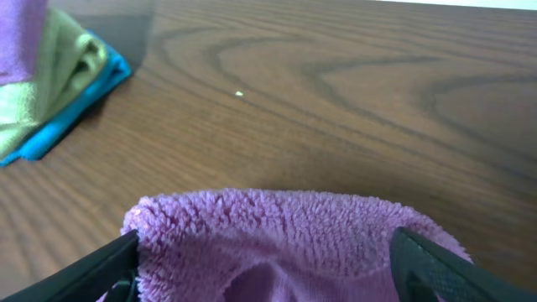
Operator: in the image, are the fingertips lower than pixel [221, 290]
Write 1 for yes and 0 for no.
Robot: 0
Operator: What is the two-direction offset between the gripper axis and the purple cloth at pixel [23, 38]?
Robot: Left: 205mm and up: 62mm
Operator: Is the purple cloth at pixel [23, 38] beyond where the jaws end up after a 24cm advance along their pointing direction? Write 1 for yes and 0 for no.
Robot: 0
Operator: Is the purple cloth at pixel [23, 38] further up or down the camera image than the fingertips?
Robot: Up
